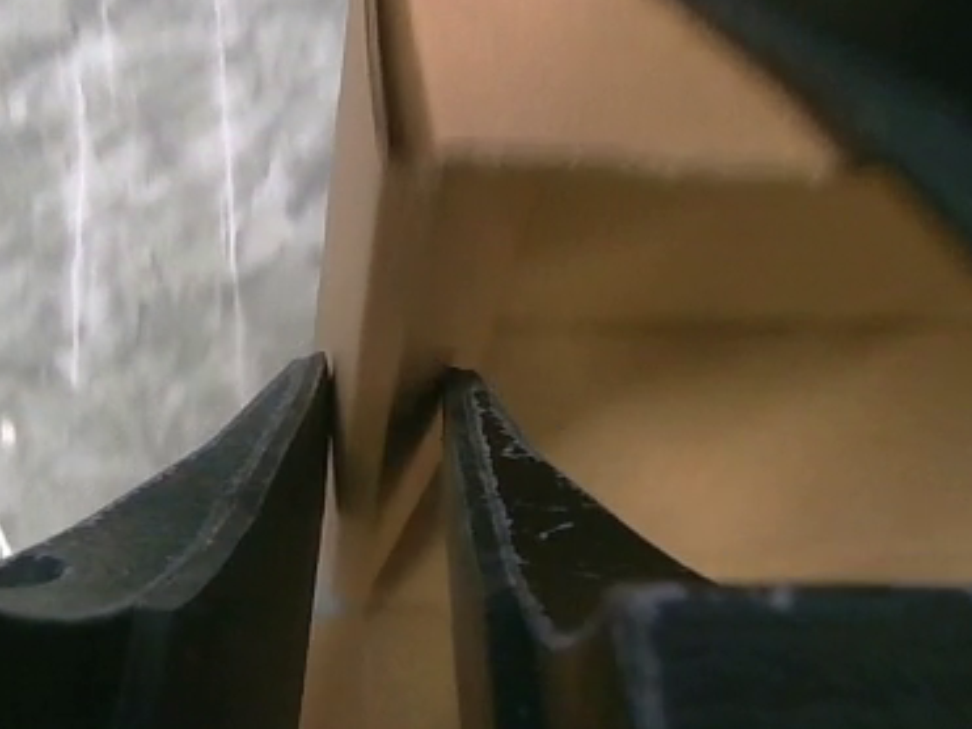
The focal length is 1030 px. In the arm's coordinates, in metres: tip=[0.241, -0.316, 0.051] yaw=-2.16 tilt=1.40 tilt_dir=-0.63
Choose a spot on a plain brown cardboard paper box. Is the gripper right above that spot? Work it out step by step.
Plain brown cardboard paper box: pixel (520, 103)
Where the gripper would land: (385, 390)
Error right in the image ≈ 0.003 m
Error up in the image ≈ 0.008 m
Image right, in the arm's axes = (cos(yaw), sin(yaw)) = (cos(-2.16), sin(-2.16)) = (-0.556, -0.831)
Image up, in the arm's axes = (-sin(yaw), cos(yaw)) = (0.831, -0.556)
Move = error right × image right + error up × image up = 0.003 × (-0.556, -0.831) + 0.008 × (0.831, -0.556) = (0.005, -0.007) m
Target = tip + move = (0.241, -0.316) + (0.005, -0.007) = (0.246, -0.323) m
Distance to move = √(0.005² + (-0.007)²) = 0.009 m
Lined up (within 0.02 m)? 0.009 < 0.02, so yes
